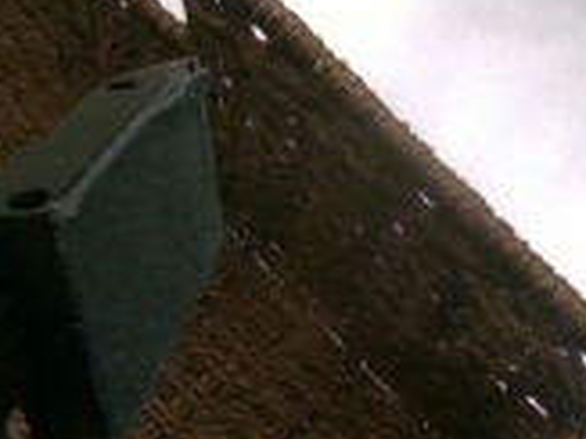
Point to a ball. This photo doesn't show any ball.
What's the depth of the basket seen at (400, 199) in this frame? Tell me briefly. The z-distance from the camera to the basket seen at (400, 199) is 182 millimeters.
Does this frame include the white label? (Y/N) N.
